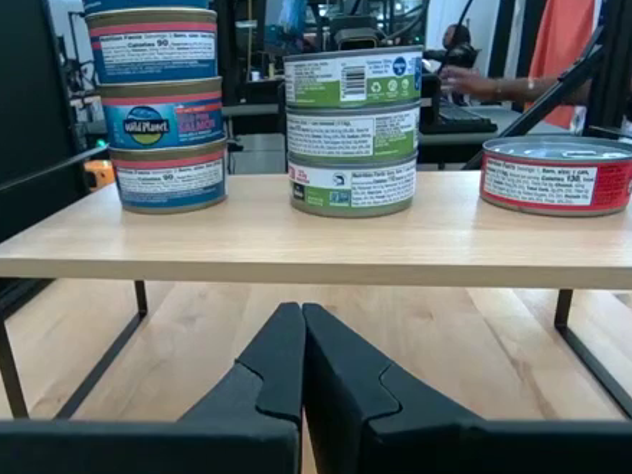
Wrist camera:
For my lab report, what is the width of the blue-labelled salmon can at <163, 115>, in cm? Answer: Approx. 4.1 centimetres.
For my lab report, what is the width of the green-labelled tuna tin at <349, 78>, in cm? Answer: Approx. 3.0 centimetres.
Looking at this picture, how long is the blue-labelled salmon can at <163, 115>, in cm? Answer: Approx. 7.9 centimetres.
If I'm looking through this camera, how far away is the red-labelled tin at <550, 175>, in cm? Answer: Approx. 27.4 centimetres.
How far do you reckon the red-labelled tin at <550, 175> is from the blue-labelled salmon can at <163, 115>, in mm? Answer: Approx. 241 millimetres.
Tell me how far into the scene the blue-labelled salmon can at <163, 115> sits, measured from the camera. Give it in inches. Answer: Approx. 12.0 inches.
